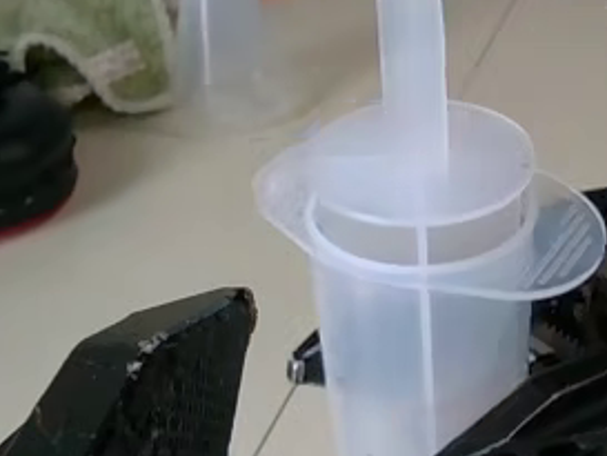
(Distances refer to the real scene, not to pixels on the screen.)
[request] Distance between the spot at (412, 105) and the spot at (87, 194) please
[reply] approx. 447 millimeters
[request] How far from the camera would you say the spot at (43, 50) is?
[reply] approx. 610 millimeters
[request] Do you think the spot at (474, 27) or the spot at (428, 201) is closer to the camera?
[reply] the spot at (428, 201)
